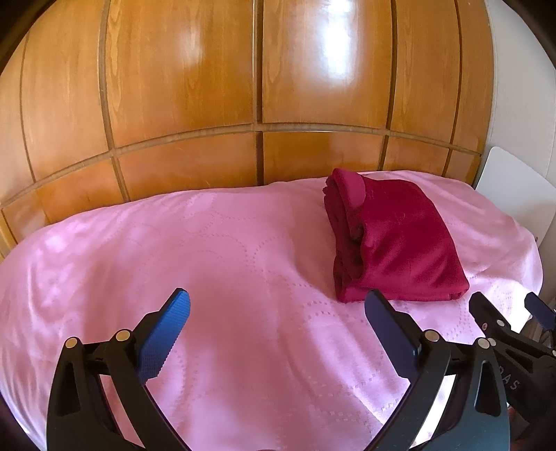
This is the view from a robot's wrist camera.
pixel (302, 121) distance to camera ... 50.6 cm.
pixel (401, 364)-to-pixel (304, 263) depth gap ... 25.3 cm.
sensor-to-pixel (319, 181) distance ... 53.8 cm.
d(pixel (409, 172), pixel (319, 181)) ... 36.5 cm.
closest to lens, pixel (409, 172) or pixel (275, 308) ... Pixel (275, 308).
